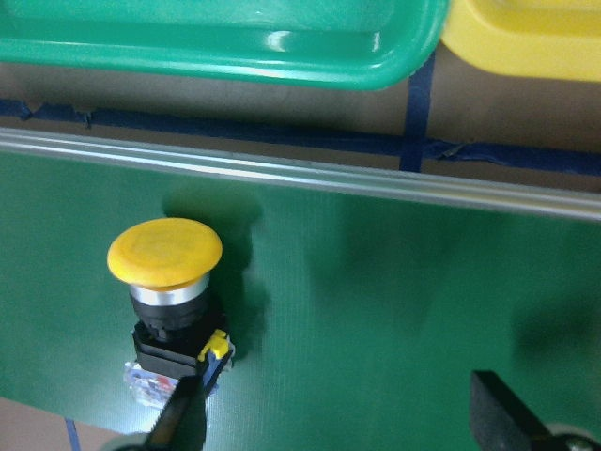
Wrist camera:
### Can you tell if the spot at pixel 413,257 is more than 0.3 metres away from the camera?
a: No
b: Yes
a

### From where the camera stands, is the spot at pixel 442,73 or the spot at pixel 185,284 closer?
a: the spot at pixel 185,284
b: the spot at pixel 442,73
a

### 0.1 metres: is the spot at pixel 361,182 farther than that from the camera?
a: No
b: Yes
b

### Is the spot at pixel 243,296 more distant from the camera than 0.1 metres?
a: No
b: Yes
b

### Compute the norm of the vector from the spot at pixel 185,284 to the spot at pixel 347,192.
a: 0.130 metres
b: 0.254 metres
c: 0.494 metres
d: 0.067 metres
d

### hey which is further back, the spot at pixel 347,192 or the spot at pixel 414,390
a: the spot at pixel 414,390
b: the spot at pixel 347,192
a

